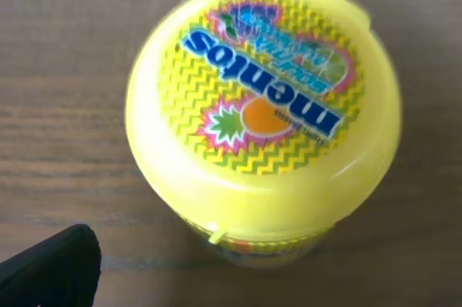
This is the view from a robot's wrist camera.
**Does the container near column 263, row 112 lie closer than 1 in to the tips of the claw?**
No.

